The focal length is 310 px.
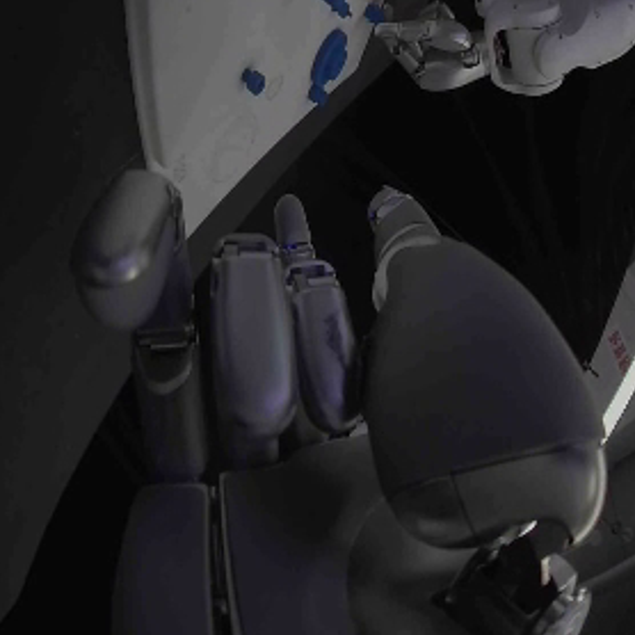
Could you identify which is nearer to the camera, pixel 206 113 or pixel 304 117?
pixel 206 113

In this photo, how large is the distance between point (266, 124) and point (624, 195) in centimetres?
116.9

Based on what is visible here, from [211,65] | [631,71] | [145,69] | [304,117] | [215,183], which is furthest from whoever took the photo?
[631,71]

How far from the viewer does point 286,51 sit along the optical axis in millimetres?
210

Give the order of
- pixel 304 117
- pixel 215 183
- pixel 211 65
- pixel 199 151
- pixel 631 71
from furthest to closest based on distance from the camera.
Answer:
pixel 631 71, pixel 304 117, pixel 215 183, pixel 199 151, pixel 211 65

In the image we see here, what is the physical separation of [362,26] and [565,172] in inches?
28.79

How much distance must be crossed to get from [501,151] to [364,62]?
17.90 inches

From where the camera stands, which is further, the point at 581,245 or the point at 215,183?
the point at 581,245

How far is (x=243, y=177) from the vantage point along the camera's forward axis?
319mm

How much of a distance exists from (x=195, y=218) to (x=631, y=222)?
4.358 feet

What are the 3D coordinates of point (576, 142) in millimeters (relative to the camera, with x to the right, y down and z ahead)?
(738, -383, 611)

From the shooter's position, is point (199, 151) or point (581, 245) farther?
point (581, 245)

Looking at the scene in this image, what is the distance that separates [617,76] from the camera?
510 millimetres

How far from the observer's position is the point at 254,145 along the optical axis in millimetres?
294

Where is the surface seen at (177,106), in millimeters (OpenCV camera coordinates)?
(-83, -90, 150)

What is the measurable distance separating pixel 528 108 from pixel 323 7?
2.278ft

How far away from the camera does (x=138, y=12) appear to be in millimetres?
99

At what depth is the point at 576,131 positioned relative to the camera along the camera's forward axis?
598 millimetres

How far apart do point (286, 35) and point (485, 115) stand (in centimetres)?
67.7

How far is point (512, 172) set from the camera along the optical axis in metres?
0.676

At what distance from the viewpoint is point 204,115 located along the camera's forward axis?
17.7 centimetres

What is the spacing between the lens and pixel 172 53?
0.122 m

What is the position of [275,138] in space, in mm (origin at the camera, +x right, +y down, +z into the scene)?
(-53, -163, 332)
